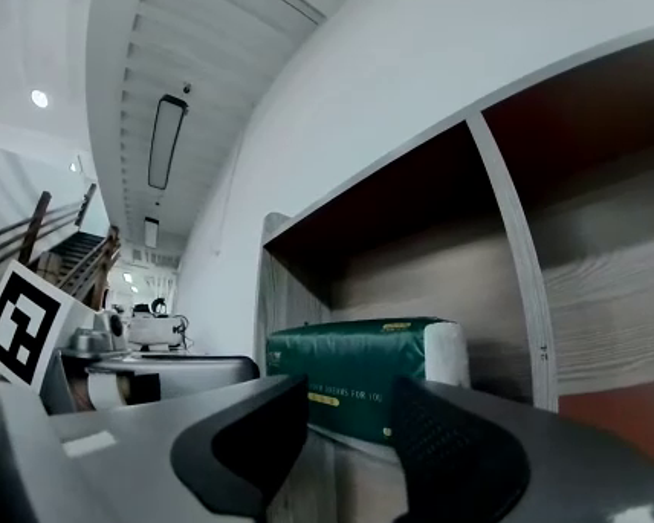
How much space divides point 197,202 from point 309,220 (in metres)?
3.314

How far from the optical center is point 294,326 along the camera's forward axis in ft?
1.114

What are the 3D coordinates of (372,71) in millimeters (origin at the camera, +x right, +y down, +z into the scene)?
(101, -479, 478)

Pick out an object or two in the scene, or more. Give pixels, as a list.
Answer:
- pack (359, 373)

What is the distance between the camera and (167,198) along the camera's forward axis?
9.261ft

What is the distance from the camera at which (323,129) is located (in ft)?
1.951

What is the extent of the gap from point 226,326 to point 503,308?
94.2 centimetres

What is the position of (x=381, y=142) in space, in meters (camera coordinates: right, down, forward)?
(0.096, -0.219, 0.390)

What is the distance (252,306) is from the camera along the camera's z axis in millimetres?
710

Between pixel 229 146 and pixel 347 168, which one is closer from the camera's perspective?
pixel 347 168

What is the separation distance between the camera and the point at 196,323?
4.929ft

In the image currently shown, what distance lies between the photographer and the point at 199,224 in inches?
99.98

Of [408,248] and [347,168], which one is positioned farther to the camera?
[347,168]

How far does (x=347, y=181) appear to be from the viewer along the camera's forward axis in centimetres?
21.1

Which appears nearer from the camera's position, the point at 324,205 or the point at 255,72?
the point at 324,205

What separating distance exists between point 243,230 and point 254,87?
4.593 ft

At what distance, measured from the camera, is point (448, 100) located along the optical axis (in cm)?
28.7

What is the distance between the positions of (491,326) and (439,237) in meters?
0.122
